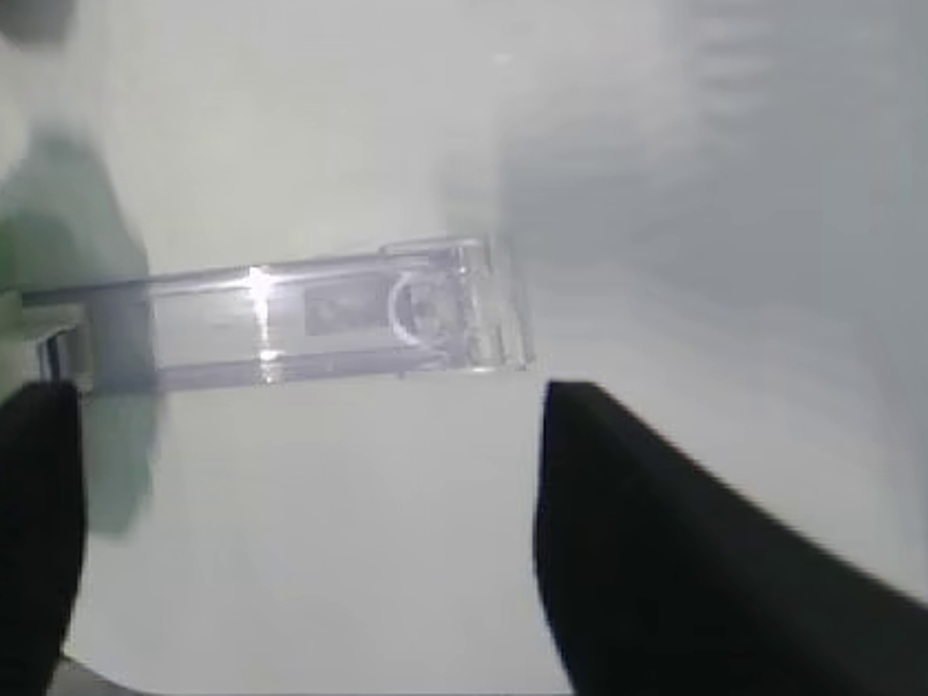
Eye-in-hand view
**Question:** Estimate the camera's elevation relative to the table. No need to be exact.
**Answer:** 0.30 metres.

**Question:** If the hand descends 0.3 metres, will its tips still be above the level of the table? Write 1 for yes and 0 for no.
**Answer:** 0.

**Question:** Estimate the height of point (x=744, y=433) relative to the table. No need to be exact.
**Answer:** 0.00 metres.

